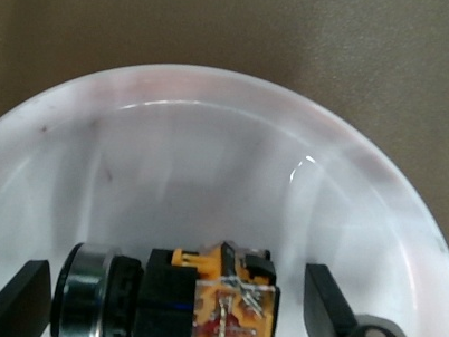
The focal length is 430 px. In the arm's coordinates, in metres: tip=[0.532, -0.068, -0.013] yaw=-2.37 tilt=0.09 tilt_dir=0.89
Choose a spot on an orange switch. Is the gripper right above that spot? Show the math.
Orange switch: pixel (185, 311)
Where the gripper would land: (182, 273)
Error right in the picture ≈ 0.006 m
Error up in the picture ≈ 0.008 m, ignoring height (the point only appears below the landing spot because of the viewpoint)
Picture right, in the arm's axes = (cos(yaw), sin(yaw)) = (cos(-2.37), sin(-2.37)) = (-0.717, -0.697)
Picture up, in the arm's axes = (-sin(yaw), cos(yaw)) = (0.697, -0.717)
Move = error right * picture right + error up * picture up = 0.006 * (-0.717, -0.697) + 0.008 * (0.697, -0.717) = (0.001, -0.010) m
New position = tip + move = (0.532, -0.068) + (0.001, -0.010) = (0.533, -0.078) m
Length of the move = sqrt(0.001^2 + (-0.010)^2) = 0.010 m
Lined up (within 0.02 m)? 0.010 < 0.02, so yes
